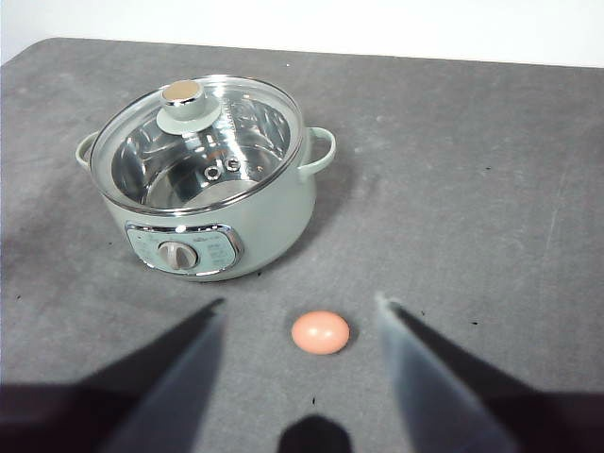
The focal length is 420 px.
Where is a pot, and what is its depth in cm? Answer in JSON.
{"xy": [202, 170], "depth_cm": 54.9}
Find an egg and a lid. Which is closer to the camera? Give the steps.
Egg: pixel (319, 332), depth ≈ 41.8 cm
Lid: pixel (200, 143), depth ≈ 53.4 cm
Depths: 41.8 < 53.4
Answer: egg
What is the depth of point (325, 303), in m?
0.48
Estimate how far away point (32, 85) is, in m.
0.86
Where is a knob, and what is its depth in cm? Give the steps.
Position in the image: (179, 255)
Opposite edges: (159, 255), (196, 255)
Apparent size = 196 - 159 = 37 px
Real size ≈ 3.9 cm
Distance = focal length × real size / apparent size = 420 × 3.9 / 37 = 44.3 cm
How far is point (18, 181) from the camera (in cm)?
66.8
